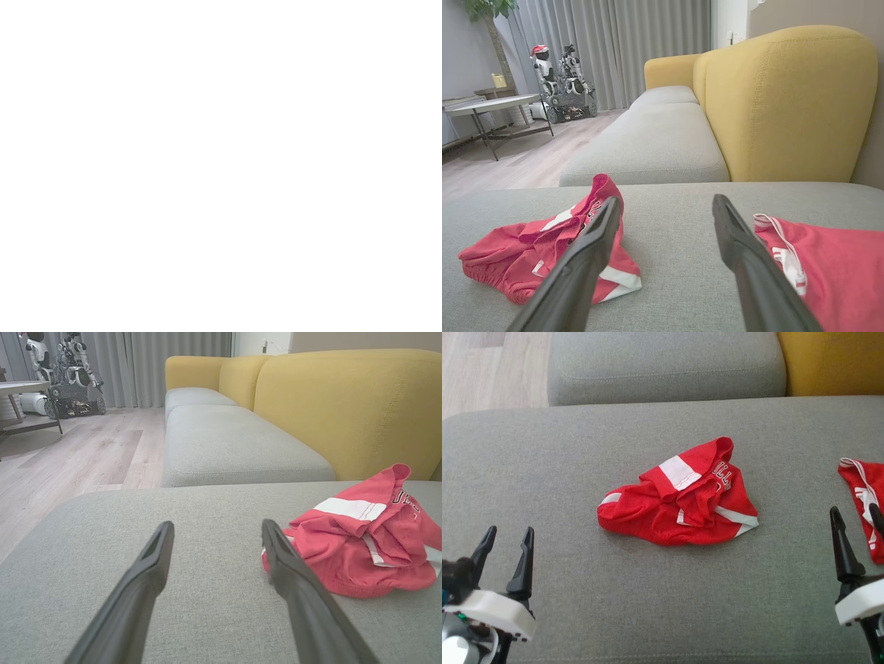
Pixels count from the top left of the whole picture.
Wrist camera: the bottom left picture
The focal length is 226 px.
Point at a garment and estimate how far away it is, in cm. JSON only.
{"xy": [363, 548], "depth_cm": 26.7}
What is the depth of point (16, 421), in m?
2.417
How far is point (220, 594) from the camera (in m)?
0.260
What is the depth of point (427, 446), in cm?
65.3
